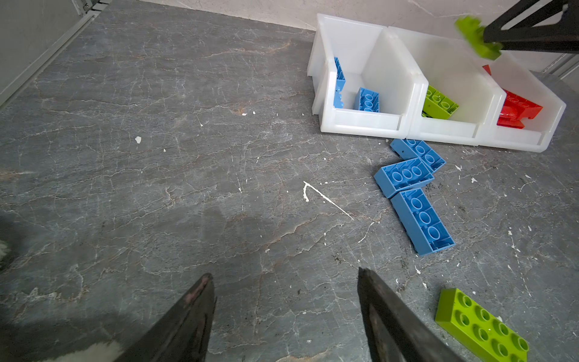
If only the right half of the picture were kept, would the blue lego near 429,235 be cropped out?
No.
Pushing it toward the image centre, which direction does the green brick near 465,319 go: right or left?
Left.
